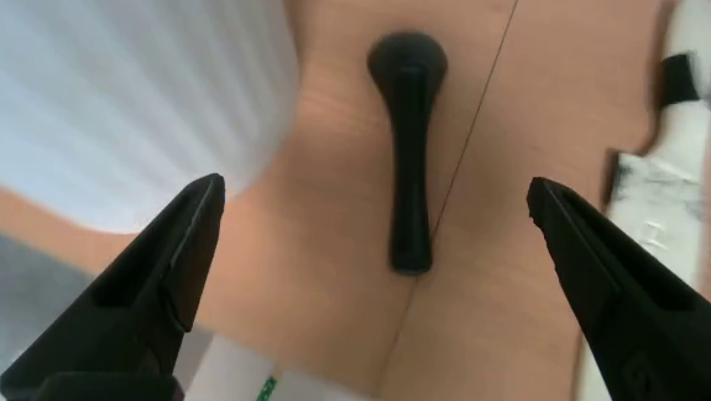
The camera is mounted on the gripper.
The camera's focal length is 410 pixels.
Operator: Between the black handle at (407, 161) and the knife at (680, 187), how far is it? In centimetres, please. Return JSON.
Robot: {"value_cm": 14.8}
Operator: Tell me the distance from the camera to the knife at (680, 187). In centimetres, please. Return JSON.
Robot: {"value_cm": 21.8}
Operator: The black handle at (407, 161) — depth? In centimetres, please. Return JSON.
Robot: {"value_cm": 21.3}
Operator: How far from the camera would you say pixel (498, 115) is? In centimetres, please. Return JSON.
Robot: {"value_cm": 23.9}
Operator: How long would a straight line from pixel (341, 183) to pixel (621, 86) be? In centimetres, please. Return JSON.
Robot: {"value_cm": 17.9}
Operator: How much distance separates the camera from pixel (561, 332)? In centimetres, please. Return JSON.
Robot: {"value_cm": 20.0}
Operator: How far away from the viewer does pixel (653, 68) sit? In centimetres, please. Return JSON.
Robot: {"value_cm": 24.7}
